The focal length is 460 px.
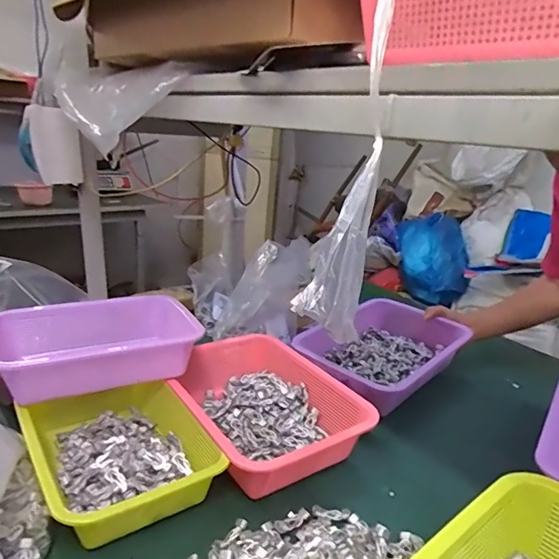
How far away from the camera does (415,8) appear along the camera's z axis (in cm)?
35.5

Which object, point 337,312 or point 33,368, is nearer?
point 337,312

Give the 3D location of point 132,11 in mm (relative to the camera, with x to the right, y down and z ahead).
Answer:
(-178, -324, 573)

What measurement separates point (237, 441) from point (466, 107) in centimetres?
50.9

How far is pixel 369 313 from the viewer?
931 mm

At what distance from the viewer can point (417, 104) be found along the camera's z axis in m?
0.344

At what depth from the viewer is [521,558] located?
1.173 feet

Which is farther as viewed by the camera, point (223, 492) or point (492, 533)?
point (223, 492)

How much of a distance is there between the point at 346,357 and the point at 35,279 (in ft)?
1.947

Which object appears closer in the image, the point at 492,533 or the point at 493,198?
the point at 492,533

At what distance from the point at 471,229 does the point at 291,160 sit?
3.434ft

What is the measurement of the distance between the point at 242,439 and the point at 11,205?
1.429 m

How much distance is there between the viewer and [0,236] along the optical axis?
65.37 inches

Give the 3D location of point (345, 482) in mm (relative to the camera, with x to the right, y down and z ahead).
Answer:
(91, 279, 614)

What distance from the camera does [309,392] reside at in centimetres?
70.8

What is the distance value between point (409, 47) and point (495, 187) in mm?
1476

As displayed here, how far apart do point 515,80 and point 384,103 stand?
0.096 metres

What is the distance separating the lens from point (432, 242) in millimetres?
1681

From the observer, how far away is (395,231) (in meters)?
1.767

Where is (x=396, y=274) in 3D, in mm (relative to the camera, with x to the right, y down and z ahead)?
(454, -18, 1771)

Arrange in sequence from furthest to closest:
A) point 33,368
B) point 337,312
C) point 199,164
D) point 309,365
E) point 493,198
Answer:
point 199,164
point 493,198
point 309,365
point 33,368
point 337,312

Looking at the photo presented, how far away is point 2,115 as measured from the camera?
178.9 cm

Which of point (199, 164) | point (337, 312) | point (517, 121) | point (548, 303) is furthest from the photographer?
point (199, 164)
